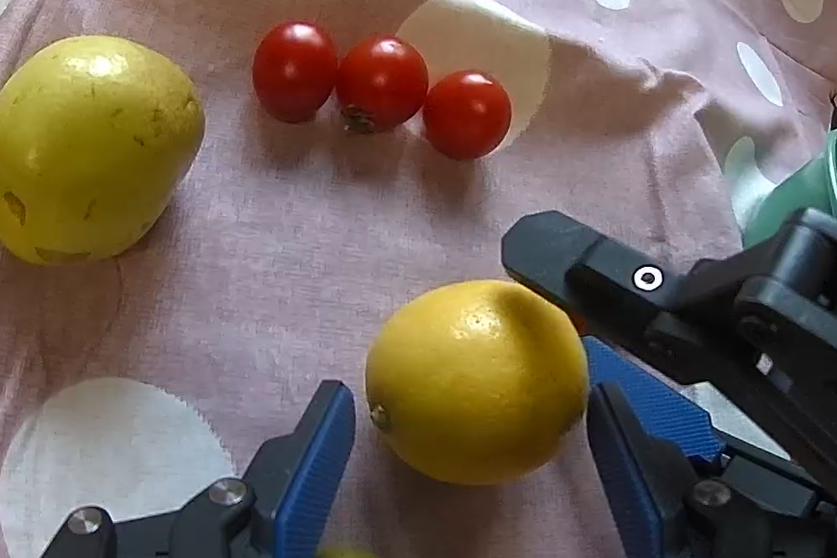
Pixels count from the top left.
(1) Let's figure out how wide the yellow fruit at <475, 374> is. Round it. Don't use digits.
Solution: Five centimetres
(2) Which is the closer of the two, the yellow fruit at <475, 374> or the green bowl?
Solution: The yellow fruit
